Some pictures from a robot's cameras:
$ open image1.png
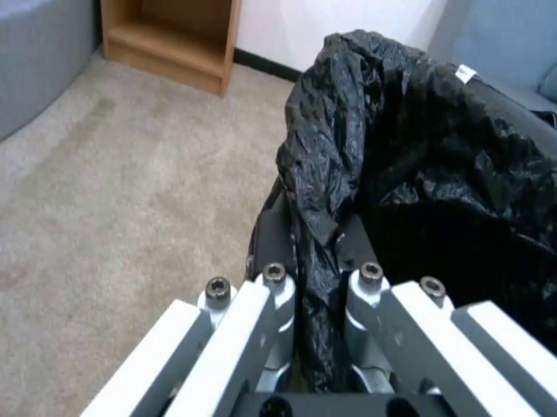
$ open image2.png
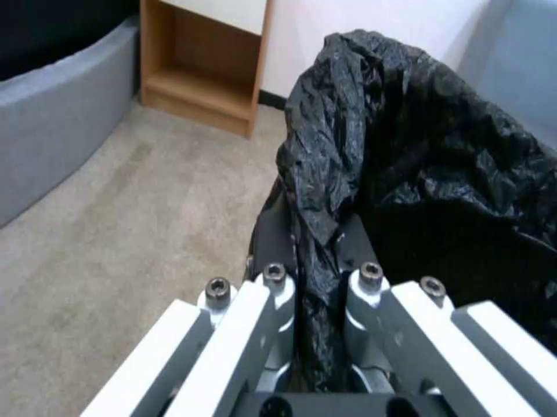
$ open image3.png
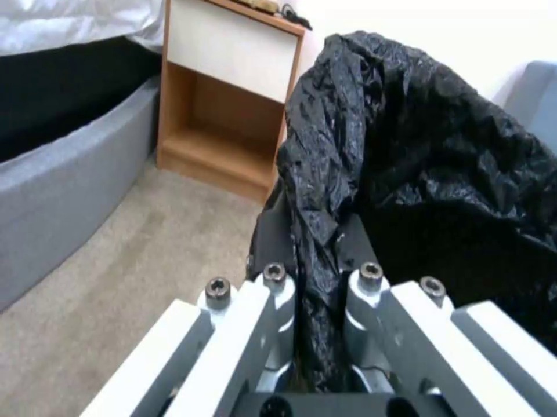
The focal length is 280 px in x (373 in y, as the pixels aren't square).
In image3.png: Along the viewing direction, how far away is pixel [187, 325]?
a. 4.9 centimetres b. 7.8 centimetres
b. 7.8 centimetres
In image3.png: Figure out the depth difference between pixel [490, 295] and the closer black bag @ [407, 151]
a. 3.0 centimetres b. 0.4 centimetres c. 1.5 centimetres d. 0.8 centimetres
a. 3.0 centimetres
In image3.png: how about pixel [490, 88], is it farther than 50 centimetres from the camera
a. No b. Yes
b. Yes
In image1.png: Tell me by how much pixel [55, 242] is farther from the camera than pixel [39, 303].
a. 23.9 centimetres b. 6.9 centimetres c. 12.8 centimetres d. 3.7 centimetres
b. 6.9 centimetres
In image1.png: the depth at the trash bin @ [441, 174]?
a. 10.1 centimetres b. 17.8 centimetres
b. 17.8 centimetres
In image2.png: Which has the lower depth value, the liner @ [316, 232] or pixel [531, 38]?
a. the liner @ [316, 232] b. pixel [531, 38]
a. the liner @ [316, 232]
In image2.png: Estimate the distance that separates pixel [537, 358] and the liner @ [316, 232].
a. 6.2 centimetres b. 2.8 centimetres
a. 6.2 centimetres
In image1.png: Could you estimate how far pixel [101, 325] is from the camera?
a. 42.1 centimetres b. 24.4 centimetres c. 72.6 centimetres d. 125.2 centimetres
a. 42.1 centimetres
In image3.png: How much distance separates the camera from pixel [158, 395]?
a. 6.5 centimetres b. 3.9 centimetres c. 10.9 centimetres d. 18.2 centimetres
a. 6.5 centimetres
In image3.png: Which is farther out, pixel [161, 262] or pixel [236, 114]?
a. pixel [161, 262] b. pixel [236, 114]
b. pixel [236, 114]
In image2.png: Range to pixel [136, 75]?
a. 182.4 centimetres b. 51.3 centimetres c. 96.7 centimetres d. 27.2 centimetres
c. 96.7 centimetres
